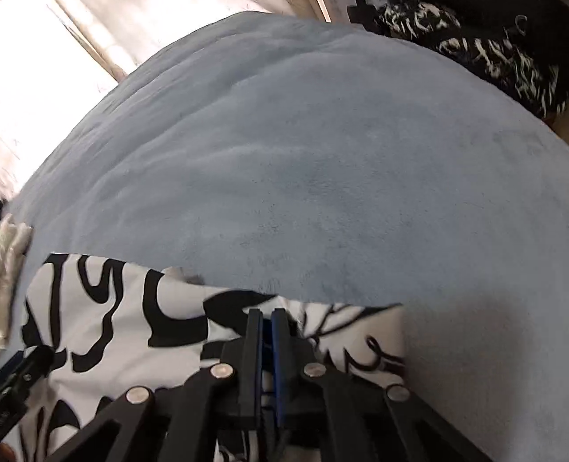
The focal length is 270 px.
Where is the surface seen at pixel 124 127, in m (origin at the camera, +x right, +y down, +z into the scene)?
(-0.285, -0.193, 0.406)

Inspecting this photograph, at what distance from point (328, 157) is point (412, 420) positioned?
15.7 centimetres

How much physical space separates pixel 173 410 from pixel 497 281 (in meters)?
0.137

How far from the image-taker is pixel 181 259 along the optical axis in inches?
6.62

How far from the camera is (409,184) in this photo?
0.465ft

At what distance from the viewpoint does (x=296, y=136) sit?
201 millimetres

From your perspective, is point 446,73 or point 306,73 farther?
point 306,73

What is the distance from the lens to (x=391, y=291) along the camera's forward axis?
0.114 meters

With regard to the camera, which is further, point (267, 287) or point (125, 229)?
point (125, 229)

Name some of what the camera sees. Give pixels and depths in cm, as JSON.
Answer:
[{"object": "bed", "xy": [331, 161], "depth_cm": 17.2}]

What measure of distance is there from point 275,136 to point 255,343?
167 mm

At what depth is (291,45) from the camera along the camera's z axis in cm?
32.7

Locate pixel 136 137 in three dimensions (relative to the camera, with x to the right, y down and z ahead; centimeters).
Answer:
(-21.8, -14.4, 34.8)

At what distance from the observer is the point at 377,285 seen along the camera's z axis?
118mm

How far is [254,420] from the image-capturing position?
2.29 inches

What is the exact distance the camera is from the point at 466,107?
15.9 cm

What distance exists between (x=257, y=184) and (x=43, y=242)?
0.402m

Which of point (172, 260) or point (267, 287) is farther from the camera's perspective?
point (172, 260)
